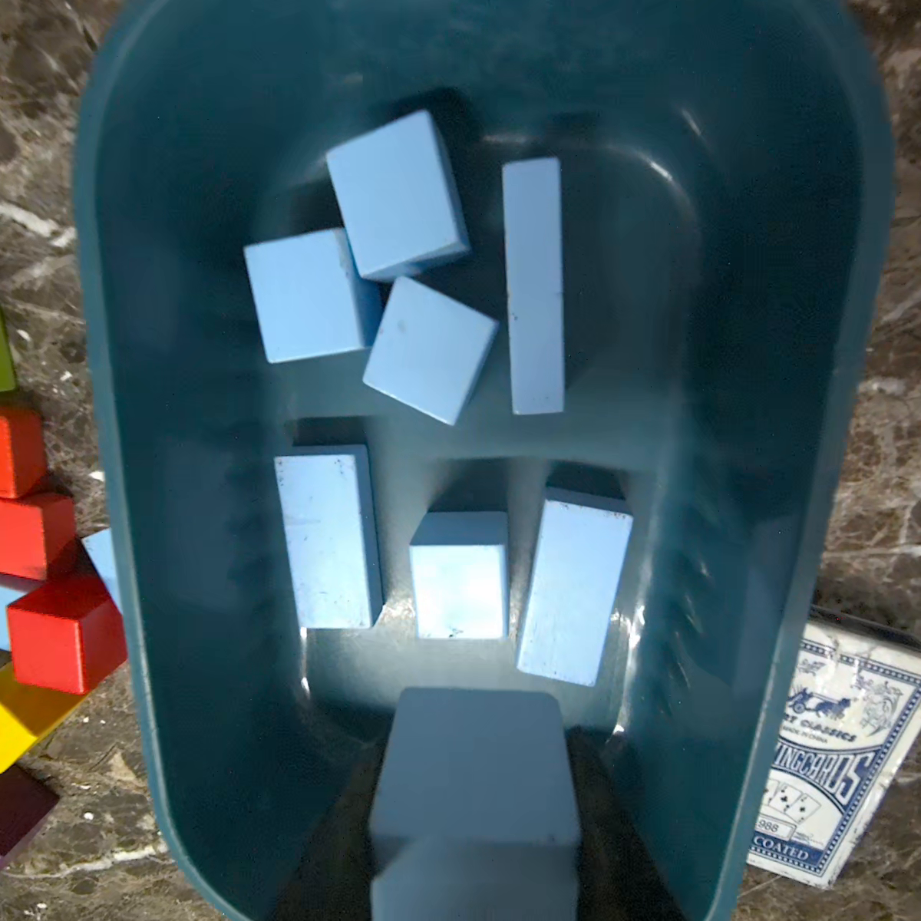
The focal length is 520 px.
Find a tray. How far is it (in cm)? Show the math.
Pixel: (118, 318)
Edges: (102, 460), (842, 460)
Span in pixels = 842 - 102 = 740 px
Physical span ≈ 16.7 cm
Distance from the camera = focal length * physical span / span in pixels = 520 * 16.7 / 740 = 11.7 cm
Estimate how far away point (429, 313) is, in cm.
14.2
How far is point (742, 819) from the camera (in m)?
0.13
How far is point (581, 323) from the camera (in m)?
0.17
